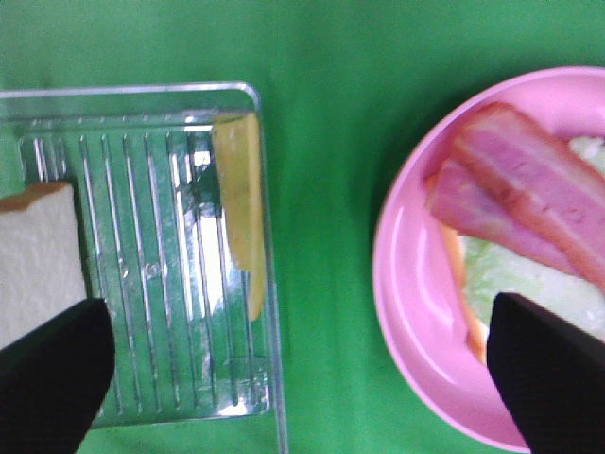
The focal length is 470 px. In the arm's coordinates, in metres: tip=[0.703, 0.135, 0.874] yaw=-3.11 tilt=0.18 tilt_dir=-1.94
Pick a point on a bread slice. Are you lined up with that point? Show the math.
Bread slice: pixel (41, 267)
Where the gripper would land: (278, 214)
Offset right in the picture ~ -0.110 m
Offset up in the picture ~ -0.017 m
Picture right, in the arm's axes = (cos(yaw), sin(yaw)) = (cos(-3.11), sin(-3.11)) = (-1.000, -0.032)
Picture up, in the arm's axes = (-sin(yaw), cos(yaw)) = (0.032, -1.000)
Move = offset right * picture right + offset up * picture up = -0.110 * (-1.000, -0.032) + (-0.017) * (0.032, -1.000) = (0.109, 0.021) m
Goal = tip + move = (0.703, 0.135) + (0.109, 0.021) = (0.812, 0.156) m
Distance to move = sqrt(0.109**2 + 0.021**2) = 0.111 m
Lined up (within 0.02 m)? 0.111 >= 0.02, so no
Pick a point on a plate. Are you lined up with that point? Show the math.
Plate: pixel (423, 326)
Where the gripper would land: (278, 214)
Offset right in the picture ~ 0.084 m
Offset up in the picture ~ -0.064 m
Picture right, in the arm's axes = (cos(yaw), sin(yaw)) = (cos(-3.11), sin(-3.11)) = (-1.000, -0.032)
Picture up, in the arm's axes = (-sin(yaw), cos(yaw)) = (0.032, -1.000)
Move = offset right * picture right + offset up * picture up = 0.084 * (-1.000, -0.032) + (-0.064) * (0.032, -1.000) = (-0.086, 0.061) m
Goal = tip + move = (0.703, 0.135) + (-0.086, 0.061) = (0.617, 0.196) m
Distance to move = sqrt((-0.086)**2 + 0.061**2) = 0.105 m
Lined up (within 0.02 m)? 0.105 >= 0.02, so no
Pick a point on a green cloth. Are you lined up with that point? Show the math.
Green cloth: pixel (354, 78)
Where the gripper would land: (278, 214)
Offset right in the picture ~ 0.040 m
Offset up in the picture ~ 0.074 m
Picture right, in the arm's axes = (cos(yaw), sin(yaw)) = (cos(-3.11), sin(-3.11)) = (-1.000, -0.032)
Picture up, in the arm's axes = (-sin(yaw), cos(yaw)) = (0.032, -1.000)
Move = offset right * picture right + offset up * picture up = 0.040 * (-1.000, -0.032) + 0.074 * (0.032, -1.000) = (-0.038, -0.075) m
Goal = tip + move = (0.703, 0.135) + (-0.038, -0.075) = (0.665, 0.060) m
Distance to move = sqrt((-0.038)**2 + (-0.075)**2) = 0.084 m
Lined up (within 0.02 m)? 0.084 >= 0.02, so no
